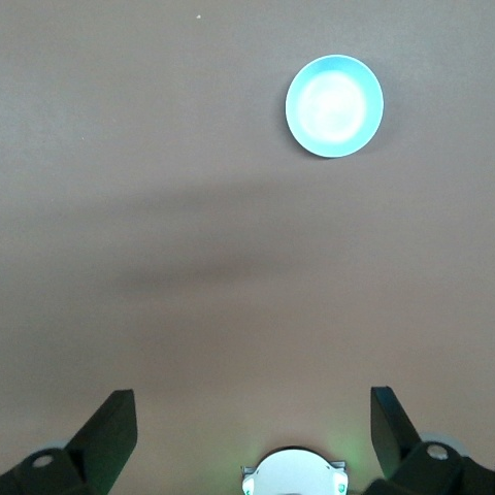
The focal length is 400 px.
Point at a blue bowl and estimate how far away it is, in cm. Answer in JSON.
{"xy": [335, 95], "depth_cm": 52.1}
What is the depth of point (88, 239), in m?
0.59
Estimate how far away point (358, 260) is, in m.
0.59
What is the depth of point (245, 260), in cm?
59.5
